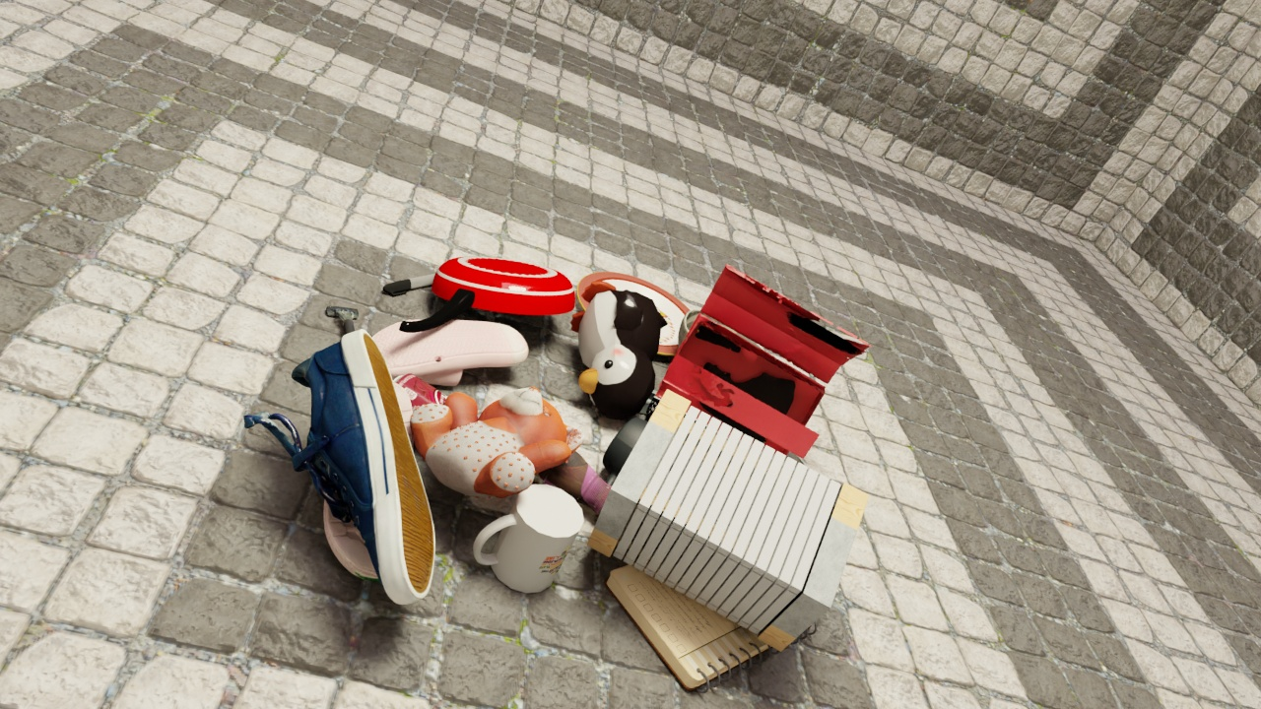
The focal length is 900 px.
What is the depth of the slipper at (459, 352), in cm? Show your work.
Edge pixels: (382, 356), (528, 346)
Real size across the line of sight ≈ 19.4 cm
Size in the image = √((528 − 382)² + (356 − 346)²) = 146 px
Distance from the camera = focal length × real size / size in the image = 900 × 19.4 / 146 = 119.6 cm
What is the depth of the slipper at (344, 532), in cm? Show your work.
Edge pixels: (397, 385), (356, 576)
Real size across the line of sight ≈ 20.7 cm
Size in the image = √((397 − 356)² + (576 − 385)²) = 195 px
Distance from the camera = focal length × real size / size in the image = 900 × 20.7 / 195 = 95.5 cm
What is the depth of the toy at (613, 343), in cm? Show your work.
Edge pixels: (620, 290), (621, 421)
Real size across the line of sight ≈ 18.6 cm
Size in the image = √((621 − 620)² + (421 − 290)²) = 131 px
Distance from the camera = focal length × real size / size in the image = 900 × 18.6 / 131 = 127.8 cm
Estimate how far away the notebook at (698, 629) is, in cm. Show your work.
Edge pixels: (612, 571), (760, 654)
Real size across the line of sight ≈ 19.7 cm
Size in the image = √((760 − 612)² + (654 − 571)²) = 170 px
Distance from the camera = focal length × real size / size in the image = 900 × 19.7 / 170 = 104.3 cm
